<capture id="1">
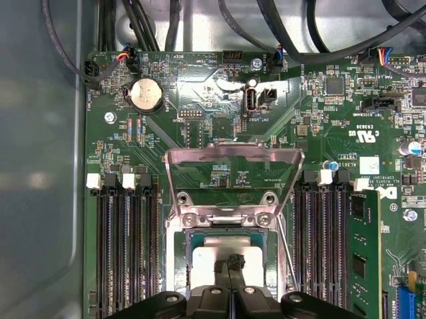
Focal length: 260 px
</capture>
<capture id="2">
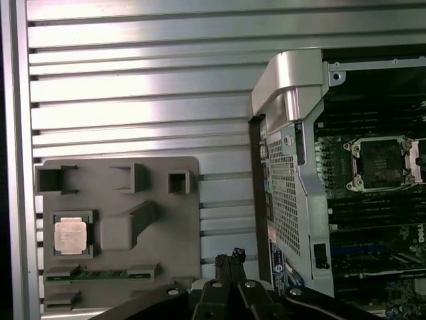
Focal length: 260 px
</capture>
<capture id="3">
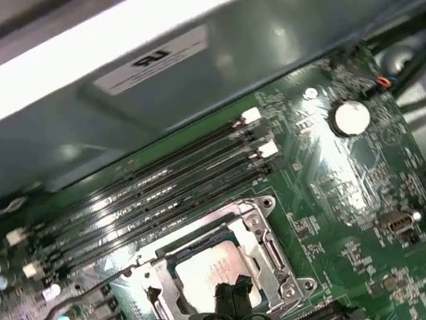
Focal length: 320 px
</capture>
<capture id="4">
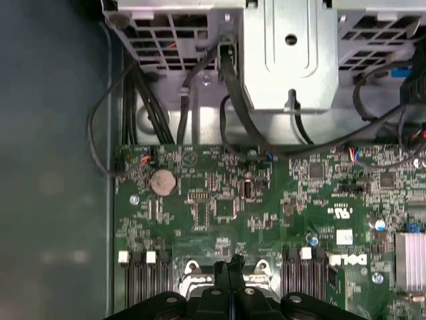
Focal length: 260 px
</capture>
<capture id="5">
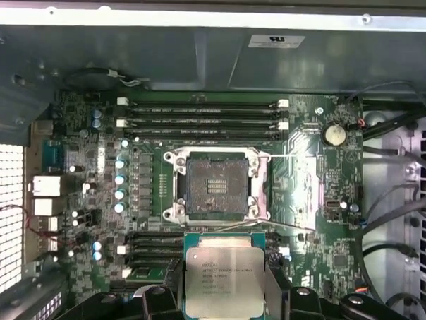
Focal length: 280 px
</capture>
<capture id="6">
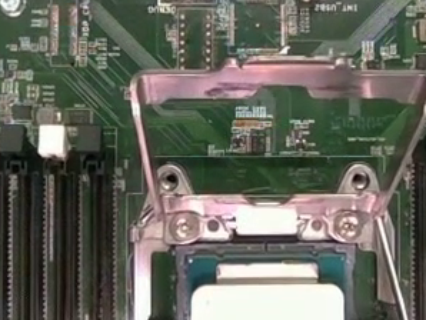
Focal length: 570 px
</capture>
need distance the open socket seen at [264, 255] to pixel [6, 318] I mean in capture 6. Approx. 3.0 inches
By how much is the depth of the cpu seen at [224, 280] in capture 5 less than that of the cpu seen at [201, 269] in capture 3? 1.4 inches
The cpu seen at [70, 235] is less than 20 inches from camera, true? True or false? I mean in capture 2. True
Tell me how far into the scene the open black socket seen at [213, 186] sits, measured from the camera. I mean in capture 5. Approx. 10.5 inches
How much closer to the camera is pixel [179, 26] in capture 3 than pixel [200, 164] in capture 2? 12.1 inches
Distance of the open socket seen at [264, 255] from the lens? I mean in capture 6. Approx. 6.4 inches
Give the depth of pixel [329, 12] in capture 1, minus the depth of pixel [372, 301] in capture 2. -6.7 inches
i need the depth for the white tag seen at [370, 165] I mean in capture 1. Approx. 6.8 inches
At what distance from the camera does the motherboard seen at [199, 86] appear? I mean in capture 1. Approx. 6.8 inches
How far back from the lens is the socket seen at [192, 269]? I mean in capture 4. Approx. 8.2 inches
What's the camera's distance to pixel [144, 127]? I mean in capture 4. Approx. 9.1 inches
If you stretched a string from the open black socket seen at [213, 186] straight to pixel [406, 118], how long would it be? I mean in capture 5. Approx. 8.2 inches
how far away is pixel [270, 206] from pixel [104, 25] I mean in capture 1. Approx. 6.8 inches
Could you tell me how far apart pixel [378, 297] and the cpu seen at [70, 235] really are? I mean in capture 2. Approx. 16.8 inches
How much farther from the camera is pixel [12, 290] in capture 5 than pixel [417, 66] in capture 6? 1.9 inches
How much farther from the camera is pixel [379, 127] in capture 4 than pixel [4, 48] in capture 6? 2.3 inches
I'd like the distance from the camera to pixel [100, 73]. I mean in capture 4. Approx. 7.5 inches
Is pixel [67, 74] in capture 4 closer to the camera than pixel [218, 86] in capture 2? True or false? True
